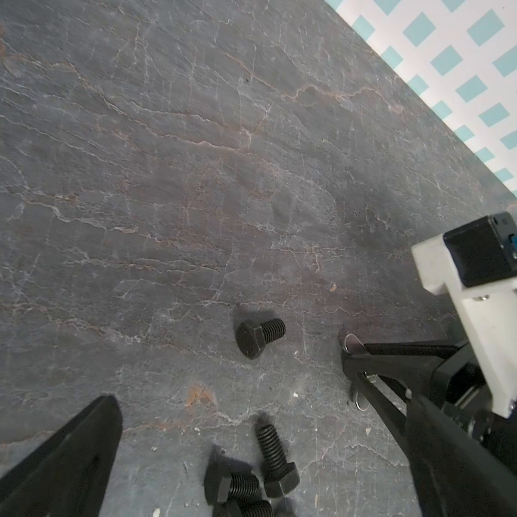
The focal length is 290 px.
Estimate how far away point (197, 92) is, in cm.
24.3
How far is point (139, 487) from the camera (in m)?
0.158
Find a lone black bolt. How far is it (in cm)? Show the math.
Pixel: (258, 337)
Edges: (239, 348), (275, 318)
Size in the image = √((275 − 239)² + (348 − 318)²) = 47 px
Actual size ≈ 3.3 cm
Distance from the camera = focal length × actual size / size in the image = 290 × 3.3 / 47 = 20.4 cm
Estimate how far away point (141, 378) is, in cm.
17.2
